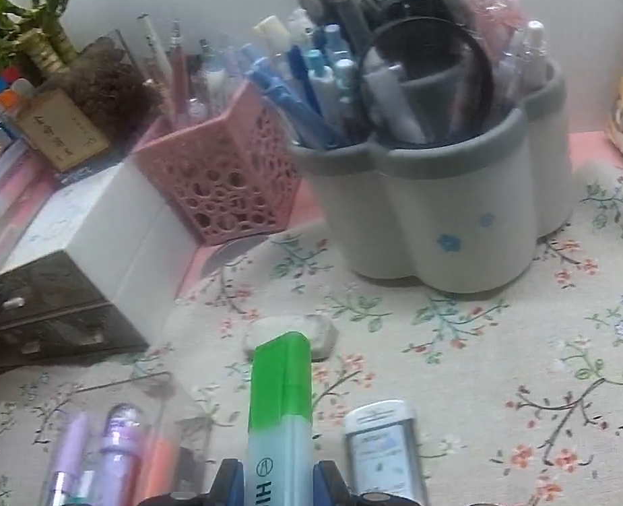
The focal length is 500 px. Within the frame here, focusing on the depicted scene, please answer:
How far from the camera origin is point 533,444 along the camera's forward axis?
0.185 metres

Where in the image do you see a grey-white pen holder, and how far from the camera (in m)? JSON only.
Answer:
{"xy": [446, 199], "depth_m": 0.213}

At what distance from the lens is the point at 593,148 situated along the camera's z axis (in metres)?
0.311

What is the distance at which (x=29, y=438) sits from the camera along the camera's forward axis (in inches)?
11.65

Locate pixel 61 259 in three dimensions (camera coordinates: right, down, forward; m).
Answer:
(-0.144, -0.001, 0.267)

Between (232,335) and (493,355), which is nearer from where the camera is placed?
(493,355)

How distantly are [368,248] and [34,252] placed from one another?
200 mm

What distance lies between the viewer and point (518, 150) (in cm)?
20.7

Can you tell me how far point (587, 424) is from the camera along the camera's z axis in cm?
18.0

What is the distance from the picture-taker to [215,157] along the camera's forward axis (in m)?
0.325

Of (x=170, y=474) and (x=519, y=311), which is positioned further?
(x=519, y=311)

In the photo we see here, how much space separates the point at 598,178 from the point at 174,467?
0.281 metres

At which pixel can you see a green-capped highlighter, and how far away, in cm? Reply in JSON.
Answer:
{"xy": [279, 482], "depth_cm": 12.9}

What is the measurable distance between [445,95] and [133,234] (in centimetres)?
21.4

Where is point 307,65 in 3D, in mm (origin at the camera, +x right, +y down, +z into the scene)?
(-1, -85, 216)

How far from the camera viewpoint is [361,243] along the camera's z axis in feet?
0.878

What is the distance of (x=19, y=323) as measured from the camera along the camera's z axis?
325 mm

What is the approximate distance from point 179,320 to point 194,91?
0.482ft

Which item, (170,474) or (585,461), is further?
(170,474)
